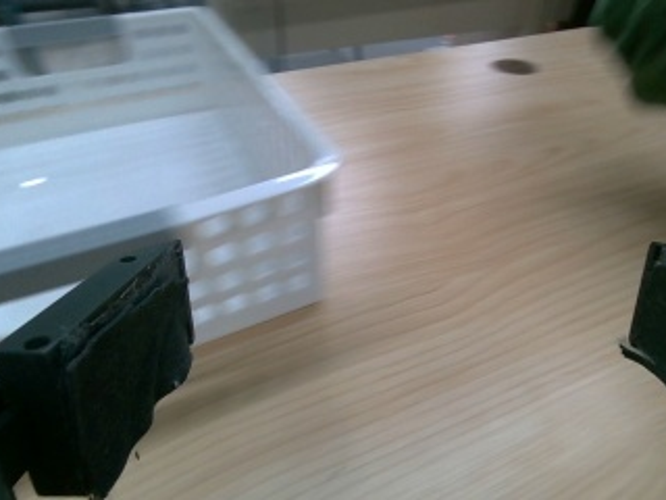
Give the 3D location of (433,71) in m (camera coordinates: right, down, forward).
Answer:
(0.107, -0.187, 0.468)

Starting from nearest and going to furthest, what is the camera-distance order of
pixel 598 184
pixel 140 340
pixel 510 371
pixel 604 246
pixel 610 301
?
pixel 140 340, pixel 510 371, pixel 610 301, pixel 604 246, pixel 598 184

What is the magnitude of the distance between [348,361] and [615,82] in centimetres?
42.5

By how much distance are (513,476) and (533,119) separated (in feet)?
1.02

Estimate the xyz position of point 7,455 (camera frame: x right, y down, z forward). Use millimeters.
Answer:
(-40, 25, 58)

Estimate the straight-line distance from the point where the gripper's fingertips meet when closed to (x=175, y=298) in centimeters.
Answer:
5.4

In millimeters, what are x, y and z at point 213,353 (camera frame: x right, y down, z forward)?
(-55, 48, 214)

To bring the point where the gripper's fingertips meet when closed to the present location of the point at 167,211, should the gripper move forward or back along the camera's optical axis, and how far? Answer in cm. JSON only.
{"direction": "forward", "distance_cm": 4.6}

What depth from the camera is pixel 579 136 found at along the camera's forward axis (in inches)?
14.00

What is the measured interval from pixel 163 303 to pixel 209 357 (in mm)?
141

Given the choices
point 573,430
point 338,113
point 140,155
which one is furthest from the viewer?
point 338,113

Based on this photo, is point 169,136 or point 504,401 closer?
point 504,401

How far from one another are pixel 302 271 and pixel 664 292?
156 millimetres

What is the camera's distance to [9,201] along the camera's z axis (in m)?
0.31

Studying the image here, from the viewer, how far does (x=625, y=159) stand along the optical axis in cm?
32.6

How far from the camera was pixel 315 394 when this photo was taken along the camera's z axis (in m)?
0.19

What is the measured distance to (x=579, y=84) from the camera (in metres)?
0.44

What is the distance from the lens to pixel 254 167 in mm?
314

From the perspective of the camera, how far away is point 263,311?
0.725 feet

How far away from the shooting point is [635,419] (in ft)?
0.58

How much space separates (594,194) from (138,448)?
0.987ft

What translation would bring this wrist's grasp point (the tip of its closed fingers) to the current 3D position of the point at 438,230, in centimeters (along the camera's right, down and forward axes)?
(4.7, -2.0, 16.1)

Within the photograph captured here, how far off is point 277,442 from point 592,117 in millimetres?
374

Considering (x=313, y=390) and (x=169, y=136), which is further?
(x=169, y=136)

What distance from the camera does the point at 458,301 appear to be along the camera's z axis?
9.07 inches

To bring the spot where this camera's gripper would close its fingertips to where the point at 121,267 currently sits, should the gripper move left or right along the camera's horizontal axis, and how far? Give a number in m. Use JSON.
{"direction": "left", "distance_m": 0.053}

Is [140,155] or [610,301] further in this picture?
[140,155]
